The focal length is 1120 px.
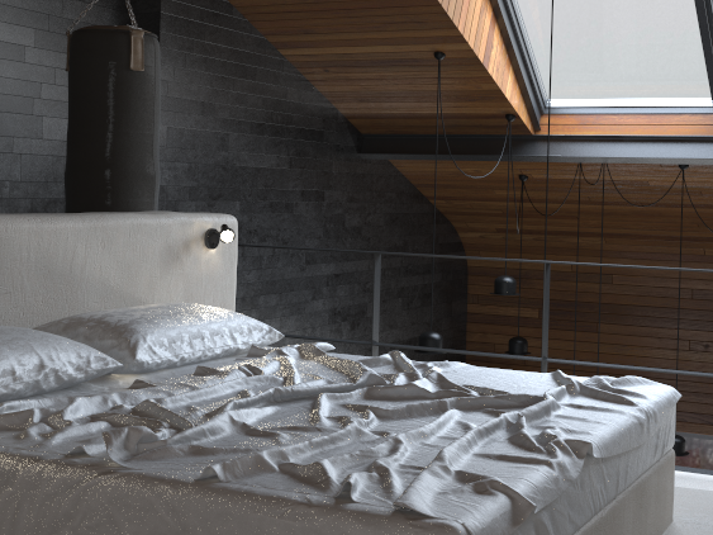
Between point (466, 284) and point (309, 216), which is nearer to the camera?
point (309, 216)

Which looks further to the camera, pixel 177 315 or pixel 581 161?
pixel 581 161

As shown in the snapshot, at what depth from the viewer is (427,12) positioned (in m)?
6.52

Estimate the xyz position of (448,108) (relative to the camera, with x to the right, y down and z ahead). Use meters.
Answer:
(0.64, -1.11, 7.77)

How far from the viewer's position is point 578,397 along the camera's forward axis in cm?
331

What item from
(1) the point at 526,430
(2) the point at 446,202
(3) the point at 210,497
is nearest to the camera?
(3) the point at 210,497

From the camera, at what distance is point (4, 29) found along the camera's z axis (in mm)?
5606

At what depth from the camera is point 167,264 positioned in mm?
4406

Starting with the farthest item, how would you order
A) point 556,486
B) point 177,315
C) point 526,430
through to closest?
1. point 177,315
2. point 526,430
3. point 556,486

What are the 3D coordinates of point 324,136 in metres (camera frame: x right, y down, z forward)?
(-0.23, -0.94, 8.06)

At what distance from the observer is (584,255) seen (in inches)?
390

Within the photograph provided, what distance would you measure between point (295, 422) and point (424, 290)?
6875 millimetres

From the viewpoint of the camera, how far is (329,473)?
230 centimetres

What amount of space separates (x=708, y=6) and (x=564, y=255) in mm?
3669

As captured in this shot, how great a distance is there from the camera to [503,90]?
7.34 metres

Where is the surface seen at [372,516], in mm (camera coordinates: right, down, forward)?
(32, 455, 2094)

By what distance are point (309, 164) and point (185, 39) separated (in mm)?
1598

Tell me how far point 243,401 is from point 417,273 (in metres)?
6.64

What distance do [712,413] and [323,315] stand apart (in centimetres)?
367

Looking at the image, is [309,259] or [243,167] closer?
[243,167]

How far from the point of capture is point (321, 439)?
101 inches

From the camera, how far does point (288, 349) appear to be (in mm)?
3948

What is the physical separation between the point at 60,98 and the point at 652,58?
3.78 m
